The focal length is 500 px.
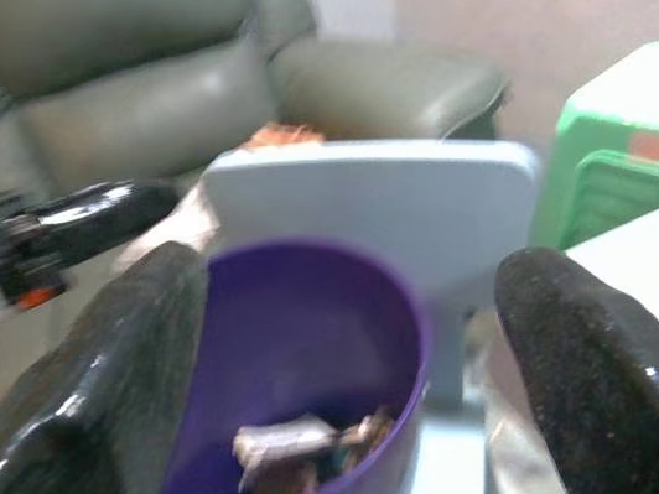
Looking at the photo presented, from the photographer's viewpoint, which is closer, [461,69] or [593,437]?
[593,437]

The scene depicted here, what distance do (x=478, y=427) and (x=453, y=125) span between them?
0.45m

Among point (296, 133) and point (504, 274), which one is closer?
point (504, 274)

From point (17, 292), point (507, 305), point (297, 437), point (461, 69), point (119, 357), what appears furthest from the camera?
point (461, 69)

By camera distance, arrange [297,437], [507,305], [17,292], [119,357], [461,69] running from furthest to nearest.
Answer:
[461,69], [297,437], [17,292], [507,305], [119,357]

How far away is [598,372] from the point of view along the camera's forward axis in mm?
67

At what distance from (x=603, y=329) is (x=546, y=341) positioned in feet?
0.05

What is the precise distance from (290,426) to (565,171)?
502 millimetres

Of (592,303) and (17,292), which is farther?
(17,292)

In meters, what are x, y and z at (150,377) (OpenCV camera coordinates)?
(-0.025, 0.018, 0.070)

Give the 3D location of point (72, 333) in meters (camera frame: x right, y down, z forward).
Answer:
(-0.034, 0.012, 0.066)

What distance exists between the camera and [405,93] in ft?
2.77

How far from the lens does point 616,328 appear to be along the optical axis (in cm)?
6.6

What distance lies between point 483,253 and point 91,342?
0.51 m

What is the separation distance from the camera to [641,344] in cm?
6.4

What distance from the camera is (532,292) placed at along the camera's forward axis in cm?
8.6

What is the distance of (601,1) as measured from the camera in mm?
917

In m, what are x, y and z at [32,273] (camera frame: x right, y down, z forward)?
(-0.159, 0.014, 0.264)

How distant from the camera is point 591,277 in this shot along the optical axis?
0.262ft

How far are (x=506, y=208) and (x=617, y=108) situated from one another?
0.809 ft

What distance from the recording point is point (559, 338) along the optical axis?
0.08 m

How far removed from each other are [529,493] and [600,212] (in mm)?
506

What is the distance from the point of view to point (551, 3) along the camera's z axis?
1.01 m
